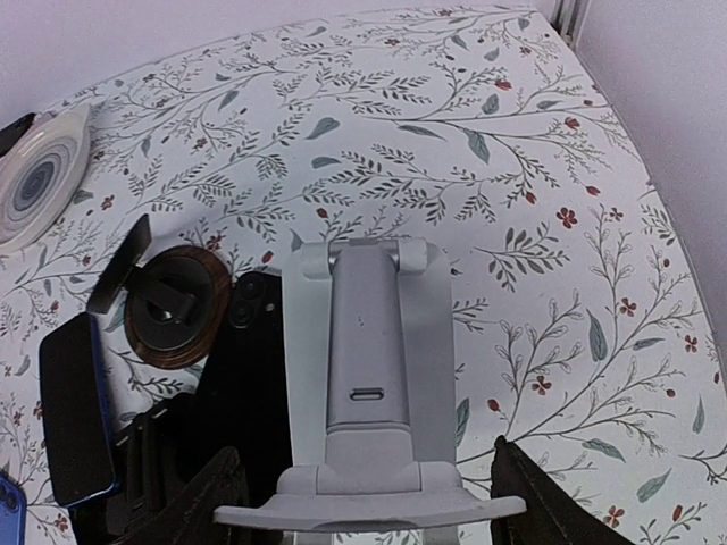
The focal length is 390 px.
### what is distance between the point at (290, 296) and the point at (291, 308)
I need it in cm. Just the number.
0.4

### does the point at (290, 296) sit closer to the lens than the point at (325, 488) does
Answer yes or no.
No

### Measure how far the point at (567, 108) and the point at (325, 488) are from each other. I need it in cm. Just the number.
35.9

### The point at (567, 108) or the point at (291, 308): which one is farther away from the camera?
point at (567, 108)

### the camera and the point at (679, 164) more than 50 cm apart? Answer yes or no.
No

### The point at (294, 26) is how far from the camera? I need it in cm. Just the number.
39.4

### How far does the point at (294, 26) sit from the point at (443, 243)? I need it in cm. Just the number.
33.3

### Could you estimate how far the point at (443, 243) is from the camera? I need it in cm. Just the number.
25.8

